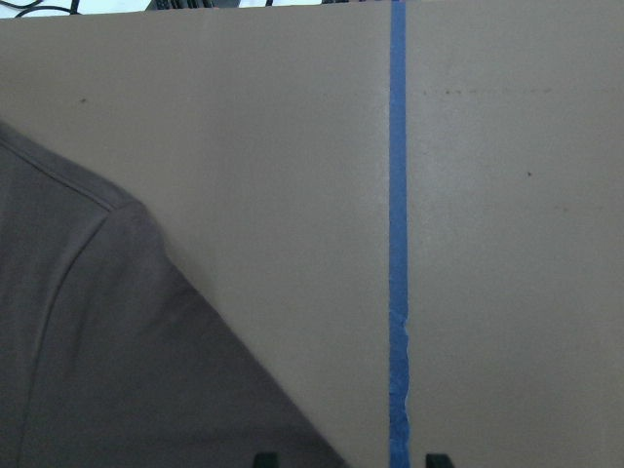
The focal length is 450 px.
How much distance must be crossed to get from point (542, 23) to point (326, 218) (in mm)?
201

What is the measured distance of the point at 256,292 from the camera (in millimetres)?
255

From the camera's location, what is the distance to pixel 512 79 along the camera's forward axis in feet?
0.950

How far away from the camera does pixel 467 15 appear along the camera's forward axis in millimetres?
311

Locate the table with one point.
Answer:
[245, 117]

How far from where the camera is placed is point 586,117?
10.84 inches

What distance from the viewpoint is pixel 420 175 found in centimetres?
27.2

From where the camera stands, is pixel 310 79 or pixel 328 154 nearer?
pixel 328 154

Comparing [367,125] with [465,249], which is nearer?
[465,249]

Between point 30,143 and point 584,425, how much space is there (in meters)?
0.368

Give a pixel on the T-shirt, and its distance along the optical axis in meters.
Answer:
(108,352), 0.250 meters

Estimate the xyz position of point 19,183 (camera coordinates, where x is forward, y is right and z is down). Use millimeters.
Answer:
(295, -193, -32)

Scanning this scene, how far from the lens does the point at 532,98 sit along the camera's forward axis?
28.3 cm

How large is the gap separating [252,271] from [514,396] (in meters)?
0.152

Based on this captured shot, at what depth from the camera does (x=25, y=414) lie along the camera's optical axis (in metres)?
0.242

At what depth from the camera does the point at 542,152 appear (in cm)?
27.0

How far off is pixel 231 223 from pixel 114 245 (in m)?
0.072

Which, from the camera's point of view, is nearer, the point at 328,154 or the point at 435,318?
the point at 435,318

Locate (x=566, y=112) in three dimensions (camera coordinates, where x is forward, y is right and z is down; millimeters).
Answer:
(278, 157, -74)
